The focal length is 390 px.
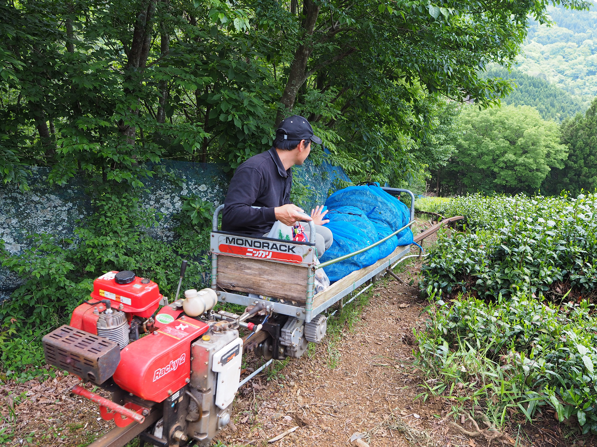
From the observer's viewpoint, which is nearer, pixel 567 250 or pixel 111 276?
pixel 111 276

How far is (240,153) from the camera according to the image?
4.70 metres

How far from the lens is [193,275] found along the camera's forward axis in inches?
183

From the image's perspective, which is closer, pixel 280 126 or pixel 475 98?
pixel 280 126

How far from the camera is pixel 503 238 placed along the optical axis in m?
4.82

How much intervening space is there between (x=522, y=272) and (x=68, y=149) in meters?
4.73

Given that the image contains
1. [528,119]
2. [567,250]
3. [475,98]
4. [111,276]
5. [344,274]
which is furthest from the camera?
[528,119]

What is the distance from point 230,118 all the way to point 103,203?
1618mm

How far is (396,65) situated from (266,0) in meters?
2.16

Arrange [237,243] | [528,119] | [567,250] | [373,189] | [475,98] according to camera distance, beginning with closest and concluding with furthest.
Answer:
[237,243], [567,250], [373,189], [475,98], [528,119]

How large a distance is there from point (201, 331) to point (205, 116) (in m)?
3.61

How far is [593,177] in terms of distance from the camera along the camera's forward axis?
40688 millimetres

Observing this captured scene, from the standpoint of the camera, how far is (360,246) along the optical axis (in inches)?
157

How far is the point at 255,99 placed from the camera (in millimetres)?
4473

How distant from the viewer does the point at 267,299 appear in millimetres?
2992

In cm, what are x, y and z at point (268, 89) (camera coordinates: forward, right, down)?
(477, -36, -164)

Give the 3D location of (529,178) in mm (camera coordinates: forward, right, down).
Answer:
(44812, 26433, -5177)

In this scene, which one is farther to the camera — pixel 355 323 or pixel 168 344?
pixel 355 323

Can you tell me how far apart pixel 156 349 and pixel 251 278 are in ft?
3.83

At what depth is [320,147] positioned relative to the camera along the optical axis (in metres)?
6.34

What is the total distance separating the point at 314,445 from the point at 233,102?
11.5 ft

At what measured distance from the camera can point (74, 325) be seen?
6.86 ft

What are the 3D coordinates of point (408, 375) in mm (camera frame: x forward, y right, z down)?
(3418, 963, 1327)
